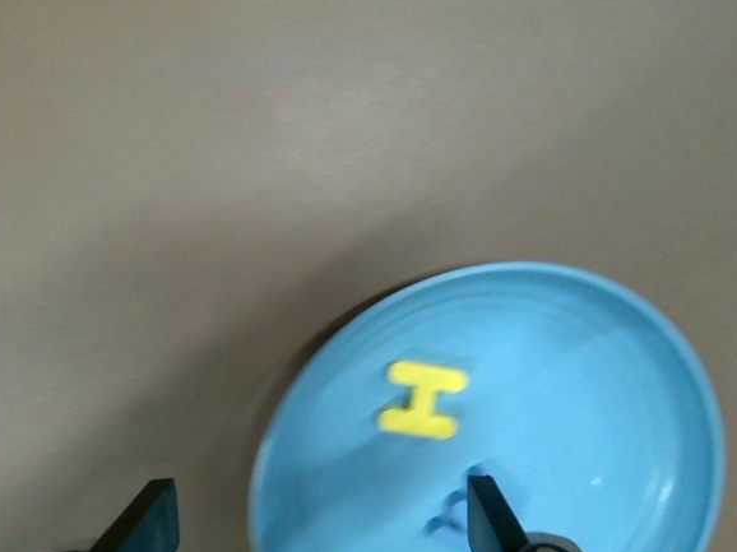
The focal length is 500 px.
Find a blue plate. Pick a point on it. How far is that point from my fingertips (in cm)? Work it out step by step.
Where the fingertips would meet: pixel (323, 483), depth ≈ 16.4 cm
Blue plate: pixel (610, 366), depth ≈ 21.4 cm
Ahead = object depth - fingertip depth = 21.4 - 16.4 = 5.0 cm
Right of the fingertips ≈ 12.2 cm
Down from the fingertips ≈ -3.2 cm
Distance = √(ahead² + right² + down²) = √(5.0² + 12.2² + (-3.2)²) = 13.6 cm
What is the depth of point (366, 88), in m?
0.19
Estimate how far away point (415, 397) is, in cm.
20.2
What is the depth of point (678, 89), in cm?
20.6
